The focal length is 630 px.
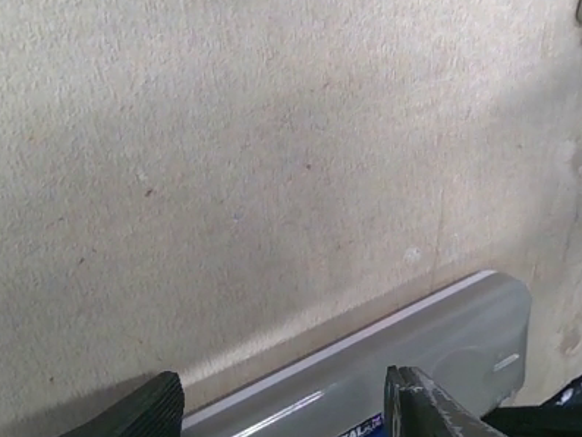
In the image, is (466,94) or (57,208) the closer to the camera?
(57,208)

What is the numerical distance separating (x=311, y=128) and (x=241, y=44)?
27mm

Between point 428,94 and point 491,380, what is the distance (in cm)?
9.1

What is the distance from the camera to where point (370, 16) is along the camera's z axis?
0.501 ft

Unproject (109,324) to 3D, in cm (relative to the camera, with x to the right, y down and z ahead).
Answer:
(-4.0, 2.4, 14.0)

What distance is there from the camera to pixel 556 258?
224mm

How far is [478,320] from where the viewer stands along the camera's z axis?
0.184 meters

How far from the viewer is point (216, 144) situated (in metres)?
0.141

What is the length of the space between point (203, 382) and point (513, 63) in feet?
0.410

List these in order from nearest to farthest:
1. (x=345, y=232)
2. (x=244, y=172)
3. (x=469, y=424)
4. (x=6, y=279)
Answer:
(x=469, y=424) → (x=6, y=279) → (x=244, y=172) → (x=345, y=232)

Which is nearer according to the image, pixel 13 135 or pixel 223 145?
pixel 13 135

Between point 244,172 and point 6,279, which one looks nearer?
point 6,279

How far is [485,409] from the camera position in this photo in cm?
19.4

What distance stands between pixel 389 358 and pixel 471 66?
8.3 cm

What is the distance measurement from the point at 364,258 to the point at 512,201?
0.060m

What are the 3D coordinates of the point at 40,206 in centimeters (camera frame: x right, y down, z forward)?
(-4.9, -0.2, 12.5)

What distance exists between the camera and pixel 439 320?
0.179 meters

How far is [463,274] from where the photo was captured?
199mm

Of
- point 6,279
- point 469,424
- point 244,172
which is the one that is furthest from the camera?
point 244,172

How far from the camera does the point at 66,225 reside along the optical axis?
129mm

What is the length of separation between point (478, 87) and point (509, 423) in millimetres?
106

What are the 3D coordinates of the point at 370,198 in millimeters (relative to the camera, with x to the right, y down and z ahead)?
(21, -5, 169)

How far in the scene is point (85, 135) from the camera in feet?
0.415
